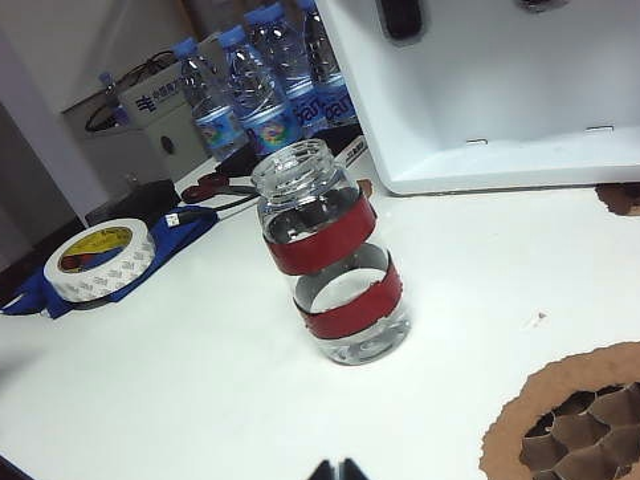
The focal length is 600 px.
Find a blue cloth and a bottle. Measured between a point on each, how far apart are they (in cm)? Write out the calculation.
Blue cloth: pixel (36, 292), depth ≈ 69.8 cm
Bottle: pixel (263, 109), depth ≈ 73.2 cm
Difference across the image ≈ 34.1 cm
Depth difference = 73.2 - 69.8 = 3.4 cm
Straight-line distance = sqrt(difference across the image^2 + depth difference^2) = sqrt(34.1^2 + 3.4^2) = 34.3 cm
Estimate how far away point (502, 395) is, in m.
0.30
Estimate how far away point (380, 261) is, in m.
0.34
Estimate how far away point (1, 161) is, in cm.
377.8
